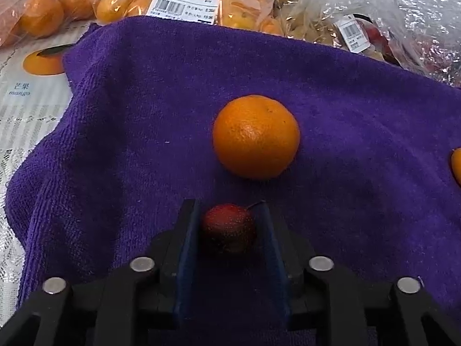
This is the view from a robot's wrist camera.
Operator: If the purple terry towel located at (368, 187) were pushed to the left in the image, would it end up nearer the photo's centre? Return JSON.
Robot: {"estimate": "yes"}
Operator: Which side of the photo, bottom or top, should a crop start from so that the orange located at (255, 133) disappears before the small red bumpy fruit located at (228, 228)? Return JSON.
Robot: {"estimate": "top"}
